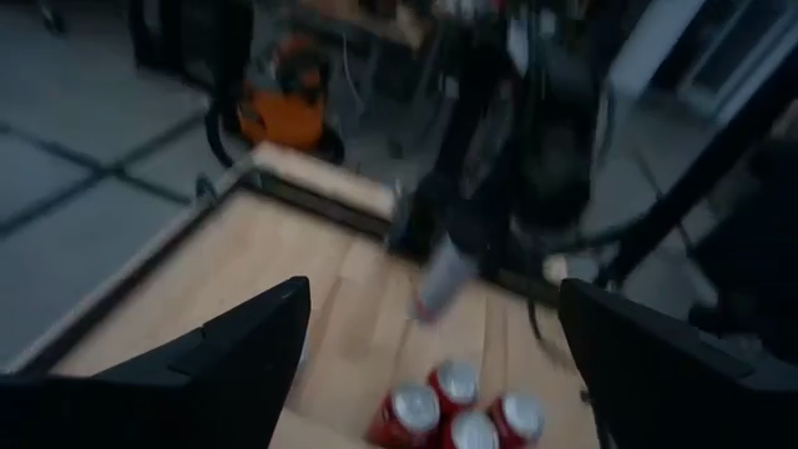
Query: Is the red can at (403,428) positioned less than 0.2 m from the arm's fingertips?
Result: no
